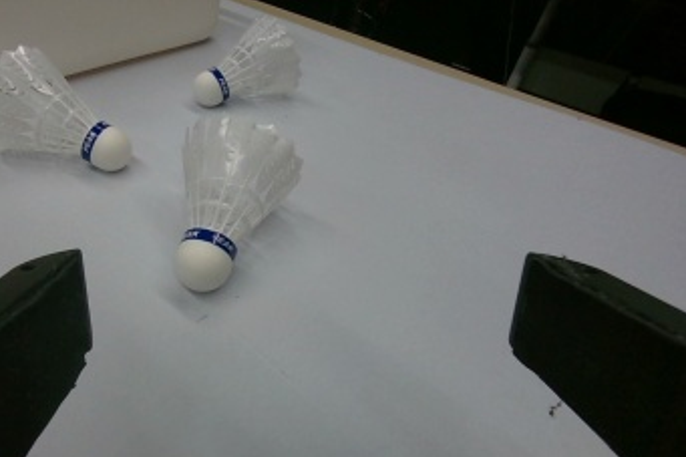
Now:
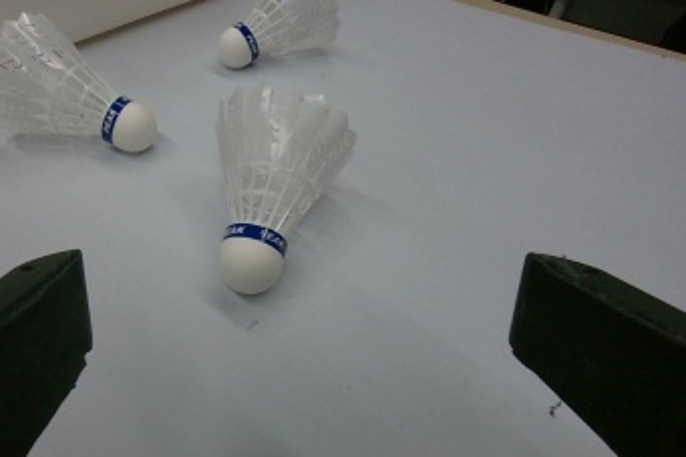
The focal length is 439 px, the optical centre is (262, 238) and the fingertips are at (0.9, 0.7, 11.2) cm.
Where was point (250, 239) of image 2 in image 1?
[202, 241]
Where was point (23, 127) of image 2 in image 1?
[10, 144]
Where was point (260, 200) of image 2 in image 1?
[214, 209]
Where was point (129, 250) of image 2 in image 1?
[98, 253]
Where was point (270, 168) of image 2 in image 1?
[224, 183]
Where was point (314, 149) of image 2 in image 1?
[264, 170]
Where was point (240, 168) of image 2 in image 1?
[199, 182]
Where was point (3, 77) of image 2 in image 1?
out of view
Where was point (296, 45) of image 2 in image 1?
[263, 89]
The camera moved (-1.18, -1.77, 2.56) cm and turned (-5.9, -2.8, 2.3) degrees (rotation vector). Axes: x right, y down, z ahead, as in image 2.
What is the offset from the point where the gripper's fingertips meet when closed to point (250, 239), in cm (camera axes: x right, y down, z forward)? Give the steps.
In image 1: (202, 241)
Lens distortion: small
With the camera's turn undone = (202, 241) rotated by (5.9, 2.8, -2.3) degrees = (223, 198)
Shift in y = 198 - 239 = -41 px
Pixels from centre = 198 - 238 = -40 px
Depth = (focal length * move down - pixels from centre * move ahead) / shift = (439 * (-1.77) - (-40) * 2.56) / (-41) = (-777.03 - (-102.4)) / (-41) = -674.63 / (-41) = 16.5 cm
Right of the camera = (x - centre x) * depth / focal length = (250 - 262) * 16.5 / 439 = -0.5 cm
Down from the camera = (y - centre y) * depth / focal length = (239 - 238) * 16.5 / 439 = 0.0 cm
Offset = (right, down, depth) - fingertips = (-0.5, 0.0, 16.5) - (0.9, 0.7, 11.2) = (-1.4, -0.7, 5.3) cm
Between the fingers? no
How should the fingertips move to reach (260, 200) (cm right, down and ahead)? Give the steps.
In image 1: (214, 209)
Lens distortion: small
With the camera's turn undone = (214, 209) rotated by (5.9, 2.8, -2.3) degrees = (233, 165)
Shift in y = 165 - 200 = -35 px
Pixels from centre = 165 - 238 = -73 px
Depth = (focal length * move down - pixels from centre * move ahead) / shift = (439 * (-1.77) - (-73) * 2.56) / (-35) = (-777.03 - (-186.88)) / (-35) = -590.15 / (-35) = 16.9 cm
Right of the camera = (x - centre x) * depth / focal length = (260 - 262) * 16.9 / 439 = -0.1 cm
Down from the camera = (y - centre y) * depth / focal length = (200 - 238) * 16.9 / 439 = -1.5 cm
Offset = (right, down, depth) - fingertips = (-0.1, -1.5, 16.9) - (0.9, 0.7, 11.2) = (-1.0, -2.2, 5.7) cm
Between the fingers? no
